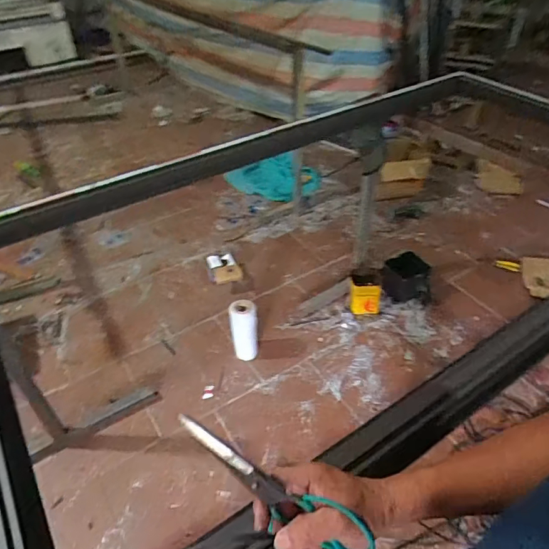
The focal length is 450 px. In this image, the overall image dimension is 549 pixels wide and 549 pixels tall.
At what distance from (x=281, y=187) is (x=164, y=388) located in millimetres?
1429

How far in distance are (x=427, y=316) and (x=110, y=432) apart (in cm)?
130.0

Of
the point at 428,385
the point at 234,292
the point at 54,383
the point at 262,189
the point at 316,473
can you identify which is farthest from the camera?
the point at 262,189

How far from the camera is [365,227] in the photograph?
2.379 m

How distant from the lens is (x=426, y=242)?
2268 mm

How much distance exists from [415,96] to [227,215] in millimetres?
1196

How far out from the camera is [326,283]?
203.1cm

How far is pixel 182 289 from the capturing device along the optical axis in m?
1.979

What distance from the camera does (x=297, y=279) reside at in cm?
200.9

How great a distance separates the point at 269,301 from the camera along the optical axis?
6.057 feet

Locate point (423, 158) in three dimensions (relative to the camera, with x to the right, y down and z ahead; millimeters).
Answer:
(829, -644, 2509)

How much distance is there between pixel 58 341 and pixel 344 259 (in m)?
1.274

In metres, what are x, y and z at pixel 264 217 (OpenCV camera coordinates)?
(-0.056, -0.305, 2.419)

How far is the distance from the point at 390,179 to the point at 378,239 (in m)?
0.378

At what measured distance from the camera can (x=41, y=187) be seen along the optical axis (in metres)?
2.566

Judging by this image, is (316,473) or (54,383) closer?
(316,473)

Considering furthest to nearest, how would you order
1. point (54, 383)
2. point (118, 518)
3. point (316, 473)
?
point (54, 383) → point (118, 518) → point (316, 473)

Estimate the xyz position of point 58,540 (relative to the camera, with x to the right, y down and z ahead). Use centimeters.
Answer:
(-61.5, 75.7, 128.2)

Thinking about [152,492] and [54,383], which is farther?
[54,383]

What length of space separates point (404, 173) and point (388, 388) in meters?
1.272

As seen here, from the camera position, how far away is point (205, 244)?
85.75 inches

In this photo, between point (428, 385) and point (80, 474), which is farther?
point (80, 474)

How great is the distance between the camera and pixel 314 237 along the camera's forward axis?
7.500ft
